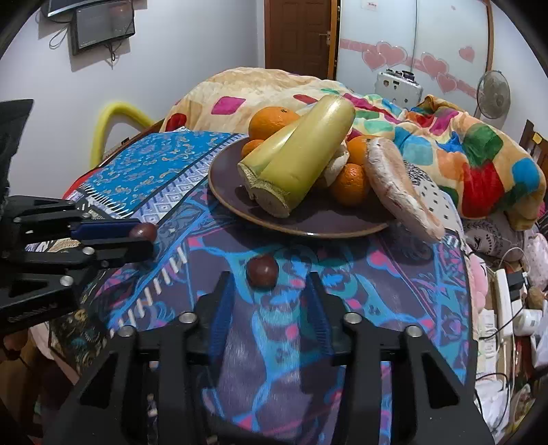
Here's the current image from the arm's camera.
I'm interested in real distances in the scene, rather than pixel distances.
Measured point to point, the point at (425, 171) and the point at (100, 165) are 34.1 in apart.
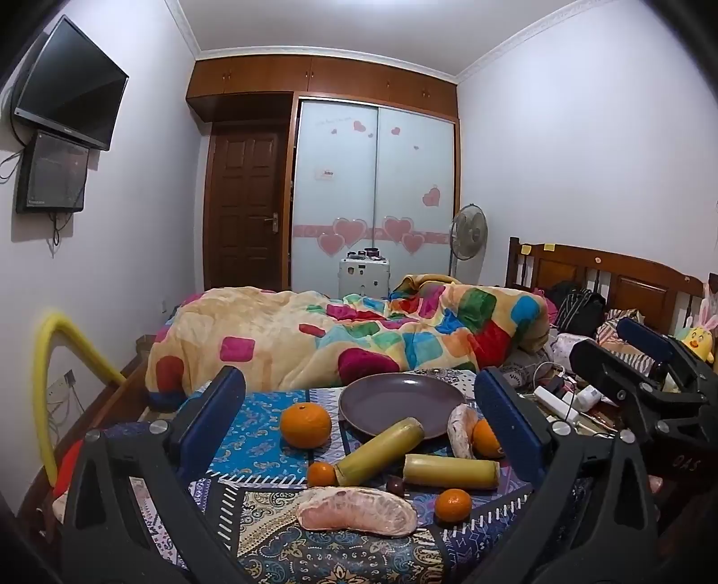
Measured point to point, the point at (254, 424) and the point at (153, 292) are 74.5 in apart.
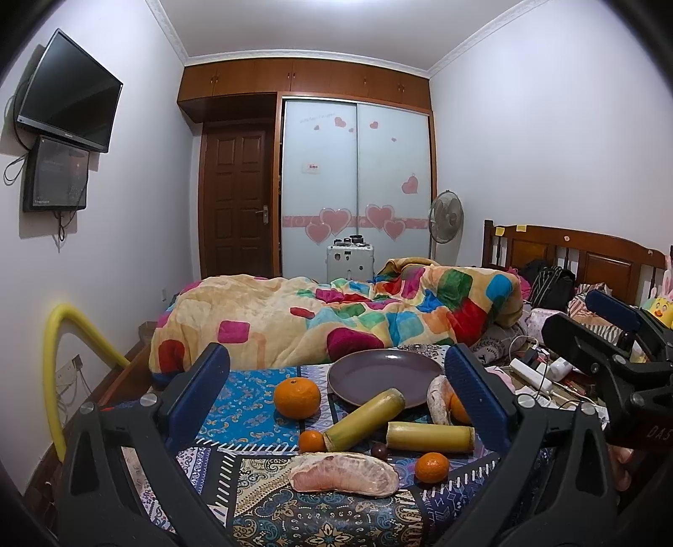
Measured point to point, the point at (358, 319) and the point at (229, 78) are 96.8 in apart.
